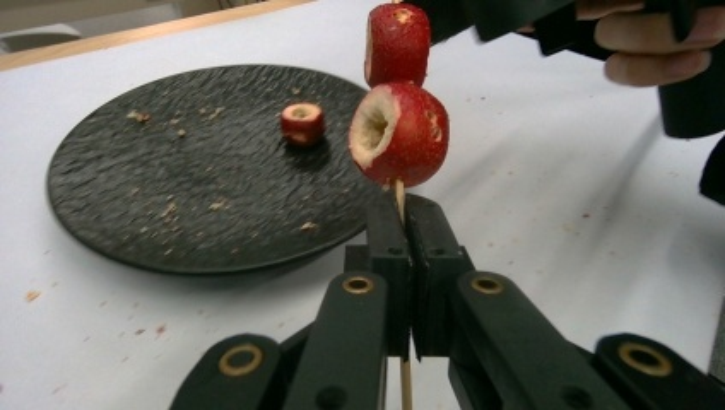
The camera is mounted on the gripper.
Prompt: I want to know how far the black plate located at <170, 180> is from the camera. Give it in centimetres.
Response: about 21.7 cm

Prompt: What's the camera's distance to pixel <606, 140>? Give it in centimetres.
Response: about 29.9 cm

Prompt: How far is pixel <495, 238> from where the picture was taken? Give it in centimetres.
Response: about 21.7 cm

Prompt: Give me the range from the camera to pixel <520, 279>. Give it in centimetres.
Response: about 19.6 cm

